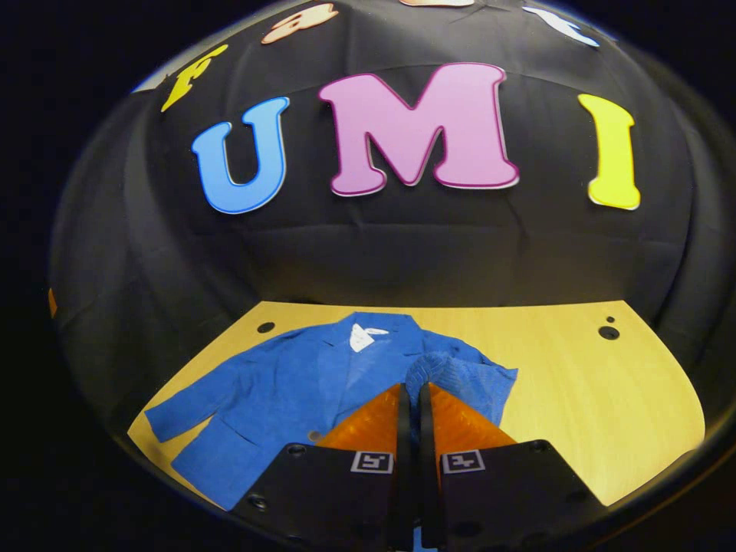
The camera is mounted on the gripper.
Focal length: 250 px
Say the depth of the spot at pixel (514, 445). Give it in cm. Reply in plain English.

The spot at pixel (514, 445) sits about 5.4 centimetres away.

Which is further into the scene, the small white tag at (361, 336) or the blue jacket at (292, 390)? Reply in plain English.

The small white tag is the farther one.

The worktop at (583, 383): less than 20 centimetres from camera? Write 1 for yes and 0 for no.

0

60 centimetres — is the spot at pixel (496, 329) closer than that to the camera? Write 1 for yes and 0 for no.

1

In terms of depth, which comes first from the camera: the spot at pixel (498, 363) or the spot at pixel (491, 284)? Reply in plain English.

Pretty sure it's the spot at pixel (498, 363).

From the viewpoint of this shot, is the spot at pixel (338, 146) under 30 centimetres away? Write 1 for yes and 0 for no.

0

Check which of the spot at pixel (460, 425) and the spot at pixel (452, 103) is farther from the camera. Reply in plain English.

It's the spot at pixel (452, 103).

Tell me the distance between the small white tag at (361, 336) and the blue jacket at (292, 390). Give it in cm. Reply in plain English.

The distance is about 20.8 centimetres.

